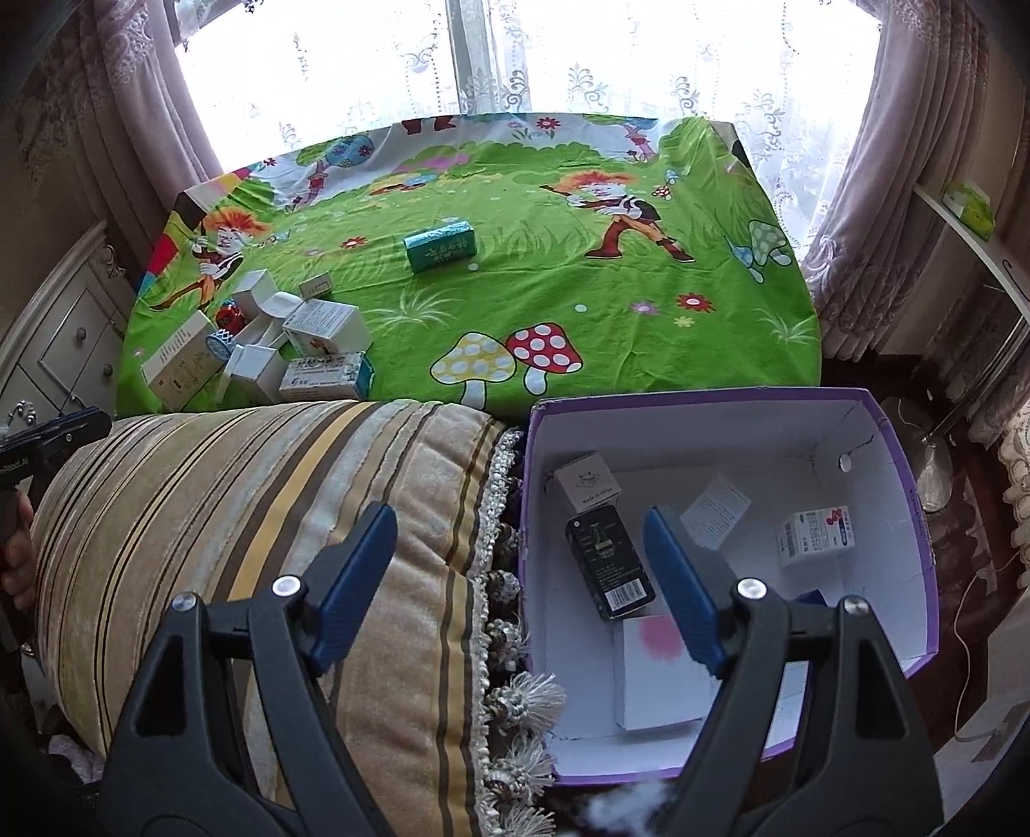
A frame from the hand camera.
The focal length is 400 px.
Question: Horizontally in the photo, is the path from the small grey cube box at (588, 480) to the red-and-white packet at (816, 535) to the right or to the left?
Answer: Right

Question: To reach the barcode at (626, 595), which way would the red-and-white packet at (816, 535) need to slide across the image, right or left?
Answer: Left

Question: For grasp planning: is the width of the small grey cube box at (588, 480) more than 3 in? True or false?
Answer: False

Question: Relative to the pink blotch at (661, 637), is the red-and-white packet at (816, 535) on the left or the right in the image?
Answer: Right

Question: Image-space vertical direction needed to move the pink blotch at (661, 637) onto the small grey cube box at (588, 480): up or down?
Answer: Up

